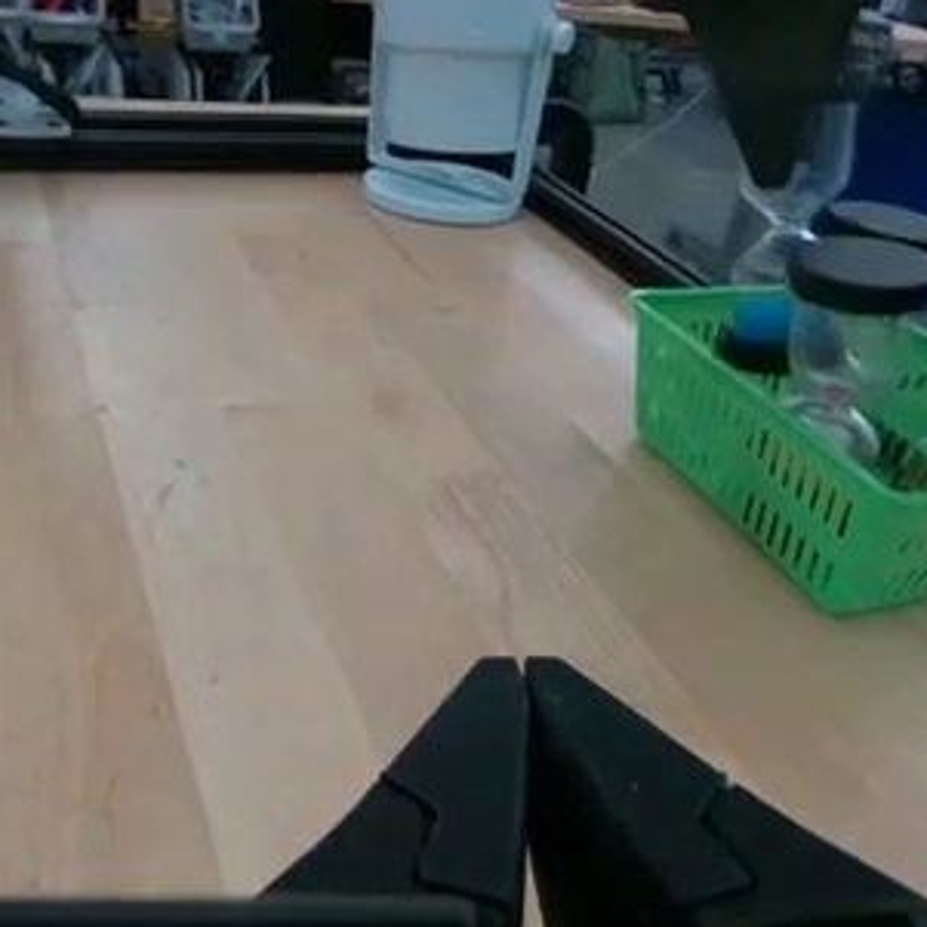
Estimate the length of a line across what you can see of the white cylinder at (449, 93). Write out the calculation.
Physical size ~ 10.4 cm
Edge pixels: (372, 89), (544, 98)
Size in pixels = sqrt((544 - 372)**2 + (98 - 89)**2) = 172 px
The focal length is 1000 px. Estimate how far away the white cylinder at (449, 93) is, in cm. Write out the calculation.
Depth = focal length * physical size / size in pixels = 1000 * 10.4 / 172 = 60.5 cm
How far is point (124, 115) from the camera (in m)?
0.654
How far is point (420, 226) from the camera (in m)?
0.607
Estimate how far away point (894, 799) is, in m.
0.265
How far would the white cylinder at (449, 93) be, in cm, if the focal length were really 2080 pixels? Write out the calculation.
Depth = focal length * physical size / size in pixels = 2080 * 10.4 / 172 = 125.8 cm
